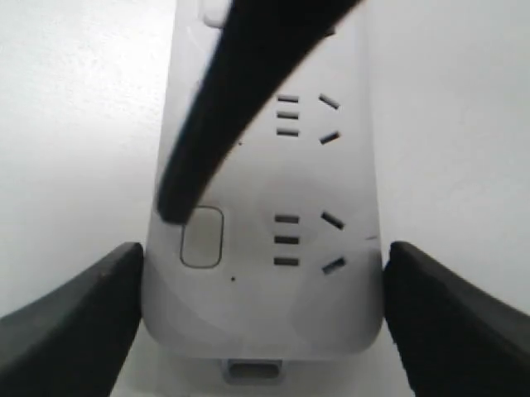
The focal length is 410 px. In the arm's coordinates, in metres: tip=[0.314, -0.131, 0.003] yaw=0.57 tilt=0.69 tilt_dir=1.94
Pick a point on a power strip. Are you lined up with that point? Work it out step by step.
Power strip: at (265, 298)
Spot straight below the gripper: (269, 288)
Offset right in the picture ≈ -0.003 m
Offset up in the picture ≈ -0.003 m
Picture right, in the arm's axes = (cos(yaw), sin(yaw)) = (cos(0.57), sin(0.57)) = (0.842, 0.540)
Picture up, in the arm's axes = (-sin(yaw), cos(yaw)) = (-0.540, 0.842)
Move = offset right · picture right + offset up · picture up = -0.003 · (0.842, 0.540) + (-0.003) · (-0.540, 0.842) = (-0.001, -0.004) m
Target = tip + move = (0.314, -0.131) + (-0.001, -0.004) = (0.313, -0.135) m
Distance to move = √((-0.001)² + (-0.004)²) = 0.004 m
Lined up (within 0.02 m)? 0.004 < 0.02, so yes
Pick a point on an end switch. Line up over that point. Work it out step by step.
End switch: at (200, 238)
Spot straight below the gripper: (269, 288)
Offset right in the picture ≈ -0.021 m
Offset up in the picture ≈ 0.013 m
Picture right, in the arm's axes = (cos(yaw), sin(yaw)) = (cos(0.57), sin(0.57)) = (0.842, 0.540)
Picture up, in the arm's axes = (-sin(yaw), cos(yaw)) = (-0.540, 0.842)
Move = offset right · picture right + offset up · picture up = -0.021 · (0.842, 0.540) + 0.013 · (-0.540, 0.842) = (-0.025, 0.000) m
Target = tip + move = (0.314, -0.131) + (-0.025, 0.000) = (0.289, -0.131) m
Distance to move = √((-0.025)² + 0.000²) = 0.025 m
Lined up to begin with (within 0.02 m)? 0.025 ≥ 0.02, so no
